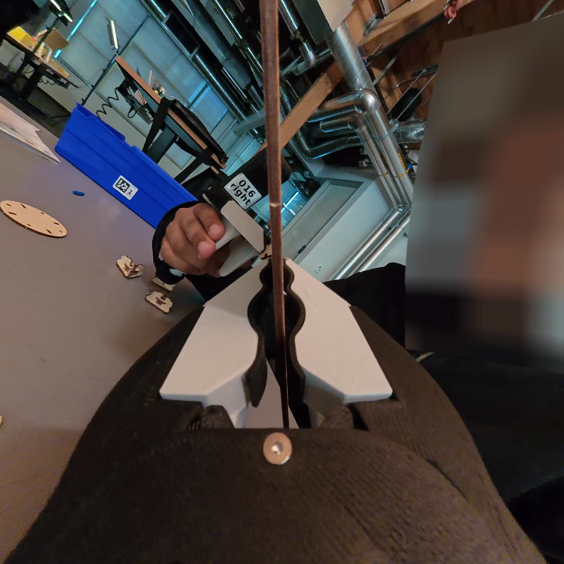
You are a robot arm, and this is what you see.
Taking depth into account, what's the distance between the spot at <144, 350> and the spot at <496, 423>? Roughly is fine. Answer: My estimate is 38cm.
Range to the spot at <80, 113>? Roughly is fine. Answer: Close to 46cm.
Check if the spot at <496, 423> is closer to camera than the spot at <98, 211>. Answer: Yes.
